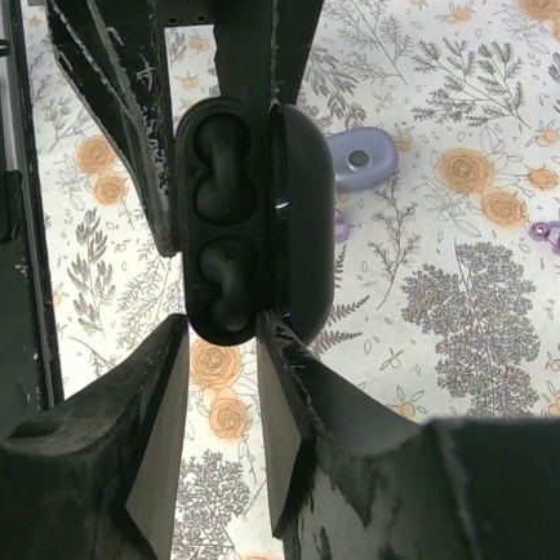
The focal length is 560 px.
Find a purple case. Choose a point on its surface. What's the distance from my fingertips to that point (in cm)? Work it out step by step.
Where the fingertips would meet: at (221, 325), depth: about 14.9 cm
Purple case: at (361, 146), depth: about 41.6 cm
Ahead = object depth - fingertip depth = 41.6 - 14.9 = 26.7 cm
Right of the fingertips: about 10.3 cm
Down from the fingertips: about -10.1 cm
Total distance = sqrt(ahead^2 + right^2 + down^2) = sqrt(26.7^2 + 10.3^2 + (-10.1)^2) = 30.3 cm
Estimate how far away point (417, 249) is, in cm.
40.6
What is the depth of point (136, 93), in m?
0.137
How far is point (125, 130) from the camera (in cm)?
16.0
